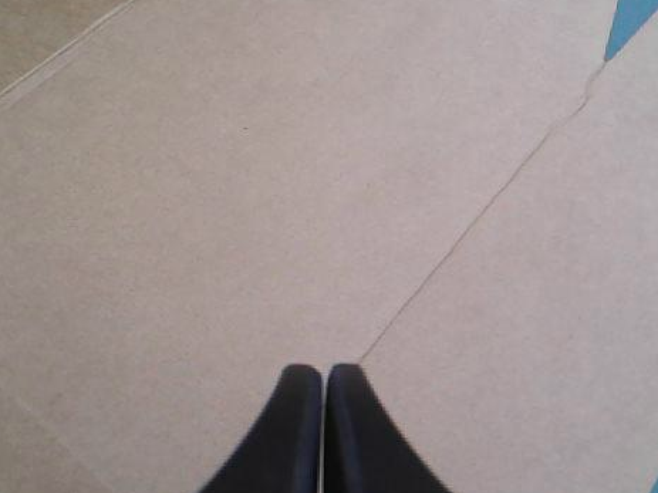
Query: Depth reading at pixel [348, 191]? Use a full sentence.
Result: From the lens, pixel [348, 191] is about 28.8 cm away.
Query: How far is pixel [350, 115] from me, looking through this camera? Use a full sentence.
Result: In camera coordinates, pixel [350, 115] has a depth of 30.6 cm.
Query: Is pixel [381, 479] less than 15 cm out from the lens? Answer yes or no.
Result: yes
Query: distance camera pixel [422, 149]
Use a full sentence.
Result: In camera coordinates, pixel [422, 149] has a depth of 29.9 cm.
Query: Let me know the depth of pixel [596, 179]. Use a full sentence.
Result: From the viewpoint of this photo, pixel [596, 179] is 29.6 cm away.
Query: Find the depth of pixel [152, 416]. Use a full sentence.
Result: Pixel [152, 416] lies at roughly 23.9 cm from the camera.
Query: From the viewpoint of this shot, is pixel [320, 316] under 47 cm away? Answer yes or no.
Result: yes
